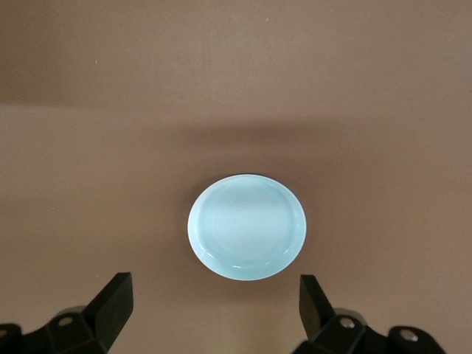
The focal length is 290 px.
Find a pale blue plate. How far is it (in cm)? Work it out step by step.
Location: (248, 221)
Edge pixels: (188, 227), (305, 227)
Size in the image = 305 - 188 = 117 px
True size ≈ 18.5 cm
Distance from the camera = focal length × true size / size in the image = 290 × 18.5 / 117 = 45.9 cm
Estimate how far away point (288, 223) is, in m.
0.458
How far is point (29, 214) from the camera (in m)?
0.465
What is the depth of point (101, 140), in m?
0.428
